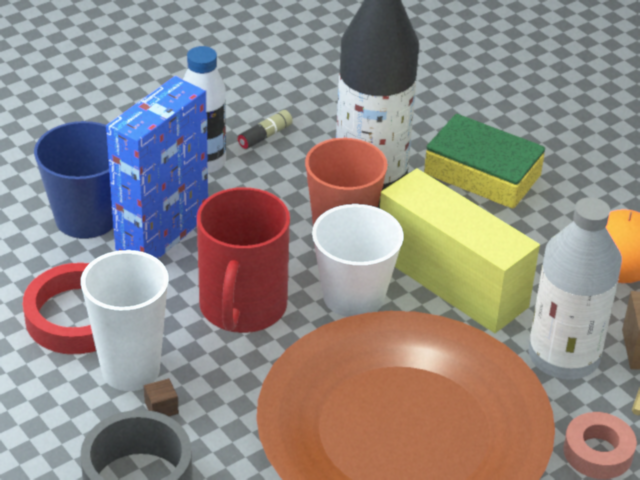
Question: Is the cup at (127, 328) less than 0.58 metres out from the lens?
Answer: No.

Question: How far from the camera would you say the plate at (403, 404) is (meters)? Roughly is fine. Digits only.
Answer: 1.4

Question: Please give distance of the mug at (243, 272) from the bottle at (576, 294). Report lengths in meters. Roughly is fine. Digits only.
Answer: 0.3

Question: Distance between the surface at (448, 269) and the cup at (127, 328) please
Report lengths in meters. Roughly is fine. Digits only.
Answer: 0.3

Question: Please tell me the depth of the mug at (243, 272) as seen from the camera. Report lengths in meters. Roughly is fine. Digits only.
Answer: 1.4

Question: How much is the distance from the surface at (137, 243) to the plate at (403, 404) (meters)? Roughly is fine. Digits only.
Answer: 0.3

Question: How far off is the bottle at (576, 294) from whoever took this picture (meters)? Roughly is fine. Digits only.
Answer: 1.4

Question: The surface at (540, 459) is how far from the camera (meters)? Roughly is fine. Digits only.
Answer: 1.4

